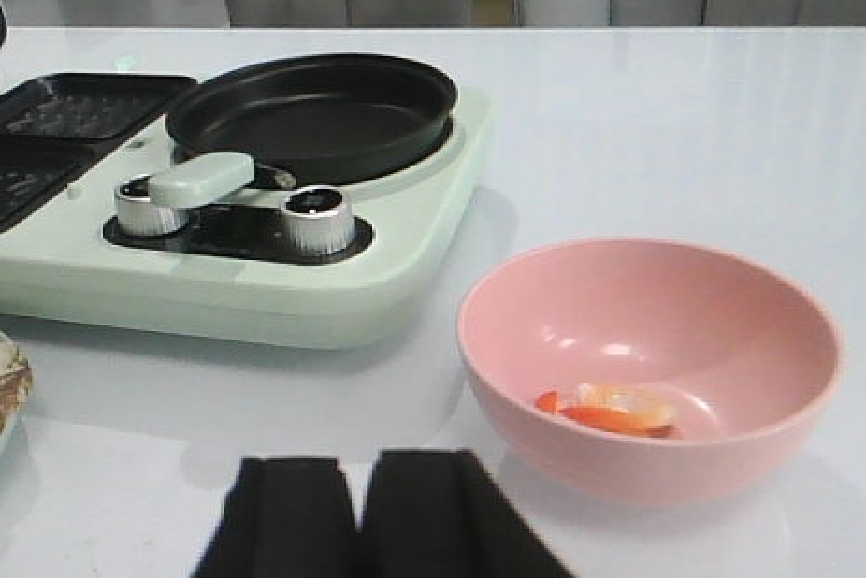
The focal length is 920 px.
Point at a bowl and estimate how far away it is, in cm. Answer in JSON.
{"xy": [692, 326], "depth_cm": 38.2}
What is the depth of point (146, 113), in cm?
59.3
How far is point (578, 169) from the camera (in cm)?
59.6
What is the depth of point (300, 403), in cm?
41.2
